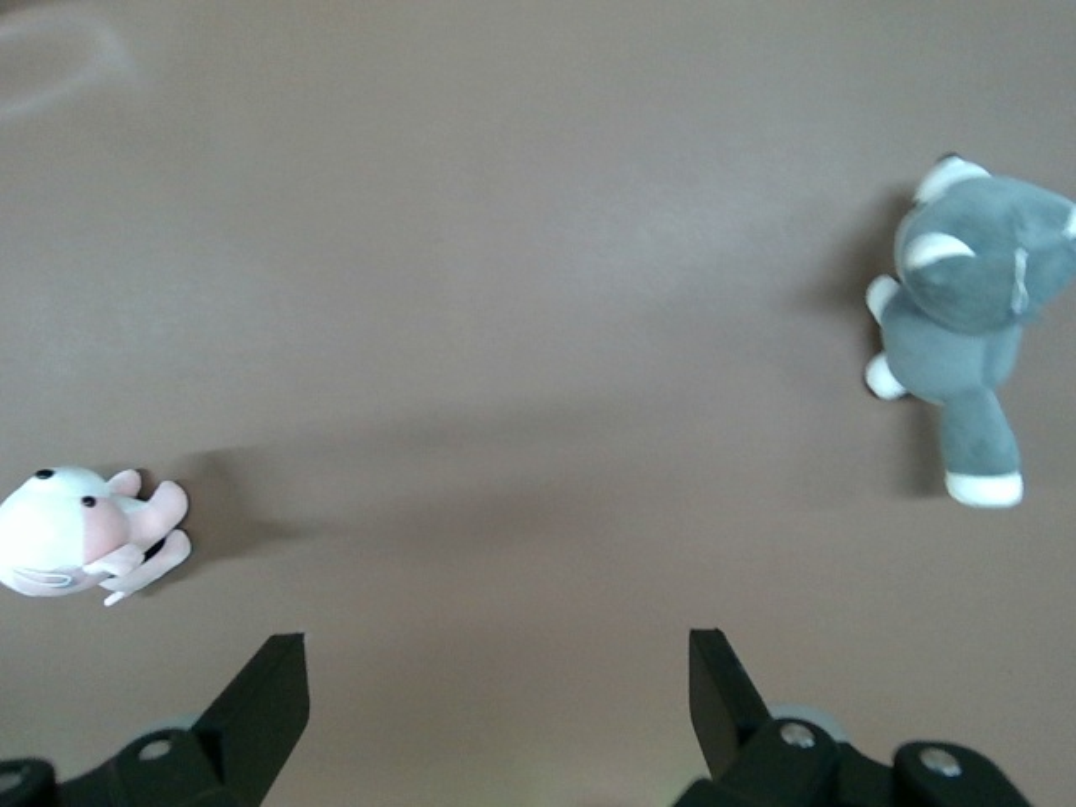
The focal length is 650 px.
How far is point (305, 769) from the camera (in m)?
0.737
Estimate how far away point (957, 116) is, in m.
0.574
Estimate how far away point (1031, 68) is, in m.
0.563
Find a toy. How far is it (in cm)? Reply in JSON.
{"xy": [76, 530], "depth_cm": 56.3}
